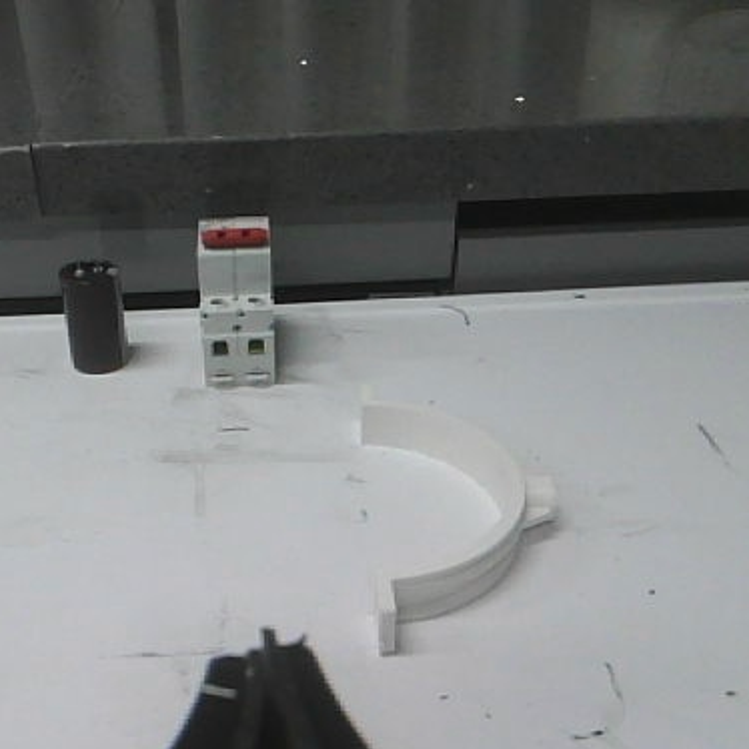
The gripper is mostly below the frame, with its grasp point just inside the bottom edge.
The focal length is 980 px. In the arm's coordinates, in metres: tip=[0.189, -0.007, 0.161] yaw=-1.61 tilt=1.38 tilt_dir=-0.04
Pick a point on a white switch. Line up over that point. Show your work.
White switch: pixel (237, 301)
Spot straight below the gripper: below the image
Offset right in the image ≈ -0.014 m
Offset up in the image ≈ 0.357 m
Image right, in the arm's axes = (cos(yaw), sin(yaw)) = (cos(-1.61), sin(-1.61)) = (-0.039, -0.999)
Image up, in the arm's axes = (-sin(yaw), cos(yaw)) = (0.999, -0.039)
Move = offset right · image right + offset up · image up = -0.014 · (-0.039, -0.999) + 0.357 · (0.999, -0.039) = (0.357, 0.000) m
Target = tip + move = (0.189, -0.007) + (0.357, 0.000) = (0.546, -0.007) m
Length of the move = √(0.357² + 0.000²) = 0.357 m
Lined up before moving (within 0.02 m)? 0.357 ≥ 0.02, so no
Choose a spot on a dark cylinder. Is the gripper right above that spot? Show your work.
Dark cylinder: pixel (91, 319)
Spot straight below the gripper: below the image
Offset right in the image ≈ -0.087 m
Offset up in the image ≈ 0.369 m
Image right, in the arm's axes = (cos(yaw), sin(yaw)) = (cos(-1.61), sin(-1.61)) = (-0.039, -0.999)
Image up, in the arm's axes = (-sin(yaw), cos(yaw)) = (0.999, -0.039)
Move = offset right · image right + offset up · image up = -0.087 · (-0.039, -0.999) + 0.369 · (0.999, -0.039) = (0.372, 0.073) m
Target = tip + move = (0.189, -0.007) + (0.372, 0.073) = (0.561, 0.066) m
Length of the move = √(0.372² + 0.073²) = 0.379 m
Lined up (within 0.02 m)? 0.379 ≥ 0.02, so no
